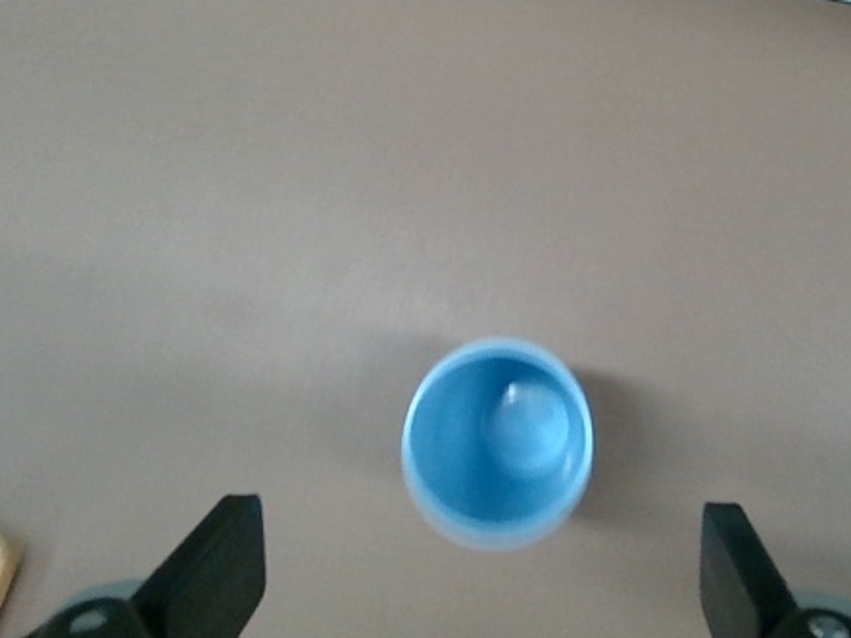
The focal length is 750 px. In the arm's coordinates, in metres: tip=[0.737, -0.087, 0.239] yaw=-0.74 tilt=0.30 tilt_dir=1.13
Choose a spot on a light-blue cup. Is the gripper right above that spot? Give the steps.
Light-blue cup: at (496, 444)
Where the gripper would land: (553, 468)
Error right in the picture ~ -0.031 m
Error up in the picture ~ 0.012 m
Picture right, in the arm's axes = (cos(yaw), sin(yaw)) = (cos(-0.74), sin(-0.74)) = (0.738, -0.674)
Picture up, in the arm's axes = (-sin(yaw), cos(yaw)) = (0.674, 0.738)
Move = error right * picture right + error up * picture up = -0.031 * (0.738, -0.674) + 0.012 * (0.674, 0.738) = (-0.015, 0.030) m
Goal = tip + move = (0.737, -0.087) + (-0.015, 0.030) = (0.722, -0.057) m
Length of the move = sqrt((-0.015)**2 + 0.030**2) = 0.034 m
Lined up (within 0.02 m)? 0.034 >= 0.02, so no
